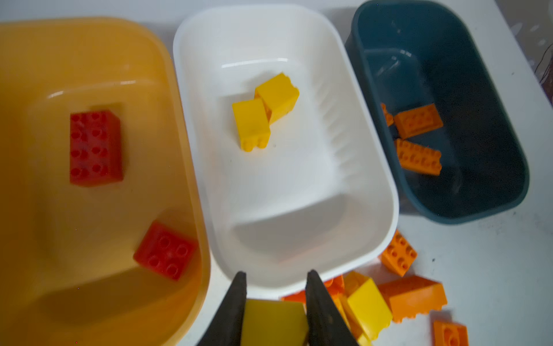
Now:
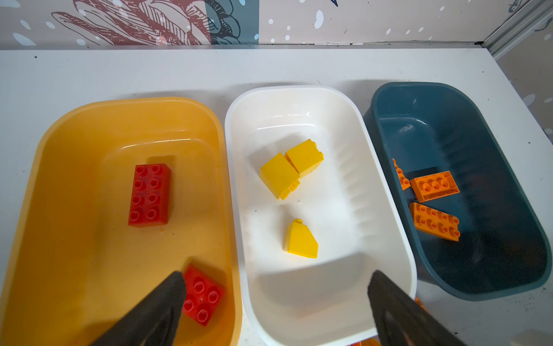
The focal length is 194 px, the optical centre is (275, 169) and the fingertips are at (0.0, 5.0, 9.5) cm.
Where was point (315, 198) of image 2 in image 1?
[292, 141]
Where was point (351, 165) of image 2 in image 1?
[331, 103]
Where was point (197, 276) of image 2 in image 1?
[161, 231]
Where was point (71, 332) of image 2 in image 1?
[19, 306]
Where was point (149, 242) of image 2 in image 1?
[103, 201]
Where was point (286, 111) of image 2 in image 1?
[253, 41]
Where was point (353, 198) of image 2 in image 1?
[334, 138]
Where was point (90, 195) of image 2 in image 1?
[16, 154]
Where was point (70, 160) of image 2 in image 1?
out of view
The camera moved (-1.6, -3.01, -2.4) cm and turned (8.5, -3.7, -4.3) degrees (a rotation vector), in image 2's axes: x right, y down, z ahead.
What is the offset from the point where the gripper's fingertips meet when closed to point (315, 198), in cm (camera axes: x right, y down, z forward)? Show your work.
Same point in image 1: (292, 141)
Lens distortion: small, but non-square pixels can throw off triangulation
Depth by eye ≈ 25.7 cm
Right of the camera ≈ 5.3 cm
Down from the camera ≈ 3.6 cm
From the fingertips = (right, down, depth) - fingertips = (5.3, 3.6, 25.7) - (0.0, 5.0, 9.5) = (5.3, -1.4, 16.2) cm
Between the fingers? no
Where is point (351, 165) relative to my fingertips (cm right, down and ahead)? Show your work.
Same point in image 1: (331, 103)
Lens distortion: small, but non-square pixels can throw off triangulation
Depth by eye ≈ 25.5 cm
Right of the camera = (x - centre x) * depth / focal length = (351 - 275) * 25.5 / 194 = 10.0 cm
Down from the camera = (y - centre y) * depth / focal length = (165 - 169) * 25.5 / 194 = -0.5 cm
From the fingertips = (right, down, depth) - fingertips = (10.0, -0.5, 25.5) - (0.0, 5.0, 9.5) = (10.0, -5.5, 16.0) cm
Between the fingers? no
